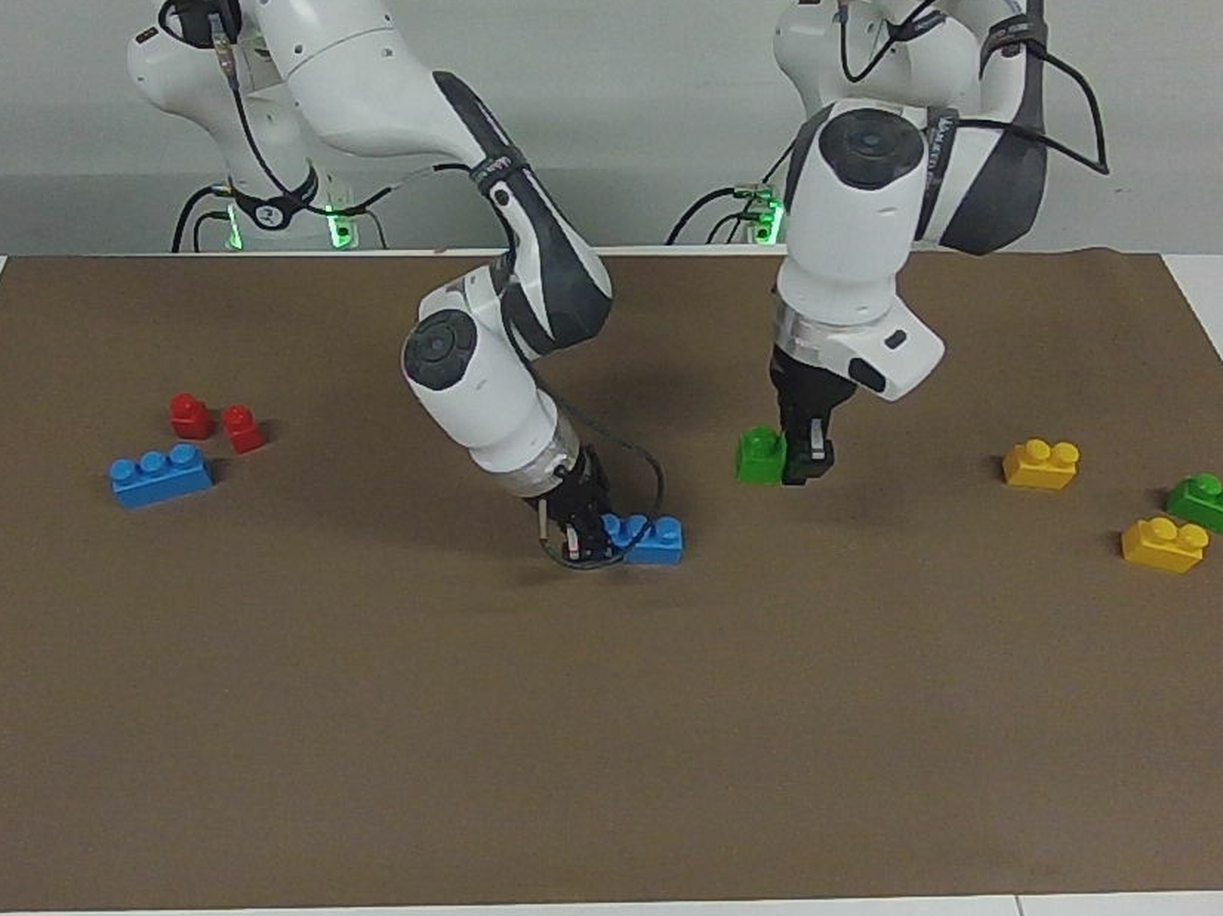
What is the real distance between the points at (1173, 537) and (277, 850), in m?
0.940
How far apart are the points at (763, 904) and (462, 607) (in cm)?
39.0
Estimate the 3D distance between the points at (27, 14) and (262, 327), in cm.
92.1
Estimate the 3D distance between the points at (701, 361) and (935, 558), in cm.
35.6
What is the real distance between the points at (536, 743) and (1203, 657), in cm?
68.0
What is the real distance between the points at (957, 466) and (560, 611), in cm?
49.1
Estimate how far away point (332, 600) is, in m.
0.944
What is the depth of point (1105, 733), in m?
0.876
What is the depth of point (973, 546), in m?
0.986
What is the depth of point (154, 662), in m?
0.900
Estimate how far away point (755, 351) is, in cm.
115.2
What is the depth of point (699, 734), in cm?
86.9
